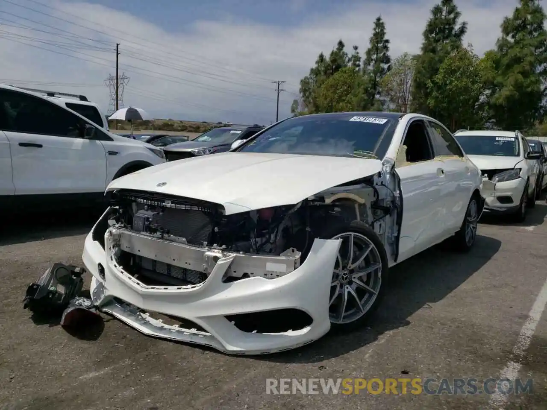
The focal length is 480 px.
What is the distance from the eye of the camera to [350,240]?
3.26 meters

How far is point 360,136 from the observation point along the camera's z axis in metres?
4.29

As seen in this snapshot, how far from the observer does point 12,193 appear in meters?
5.67

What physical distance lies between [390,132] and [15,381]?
3.37 m

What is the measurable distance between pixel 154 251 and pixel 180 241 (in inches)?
8.0

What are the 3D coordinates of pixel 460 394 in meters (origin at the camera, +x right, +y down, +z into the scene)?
(1.04, 1.05, 2.66)

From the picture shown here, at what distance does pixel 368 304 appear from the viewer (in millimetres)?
3436

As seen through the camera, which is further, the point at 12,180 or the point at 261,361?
the point at 12,180

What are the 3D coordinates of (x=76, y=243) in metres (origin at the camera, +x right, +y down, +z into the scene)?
(-2.35, 0.46, 5.74)

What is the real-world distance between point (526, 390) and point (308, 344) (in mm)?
1271

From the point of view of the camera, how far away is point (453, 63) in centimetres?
2831

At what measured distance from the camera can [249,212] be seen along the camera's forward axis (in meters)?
2.98

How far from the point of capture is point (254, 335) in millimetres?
2889

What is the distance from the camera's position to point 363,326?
3.43 metres

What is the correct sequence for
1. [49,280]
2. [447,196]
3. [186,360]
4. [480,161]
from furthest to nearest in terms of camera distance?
1. [480,161]
2. [447,196]
3. [49,280]
4. [186,360]

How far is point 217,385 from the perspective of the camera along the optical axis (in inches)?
104

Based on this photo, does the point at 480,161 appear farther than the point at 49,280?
Yes

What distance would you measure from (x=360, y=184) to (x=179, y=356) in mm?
1732

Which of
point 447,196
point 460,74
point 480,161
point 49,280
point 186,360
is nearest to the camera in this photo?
point 186,360

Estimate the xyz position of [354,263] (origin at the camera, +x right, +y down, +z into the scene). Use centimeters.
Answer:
(56, 40, 334)

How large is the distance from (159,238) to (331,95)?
138 feet

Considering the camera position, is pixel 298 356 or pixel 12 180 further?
pixel 12 180

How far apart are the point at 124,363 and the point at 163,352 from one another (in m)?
0.25
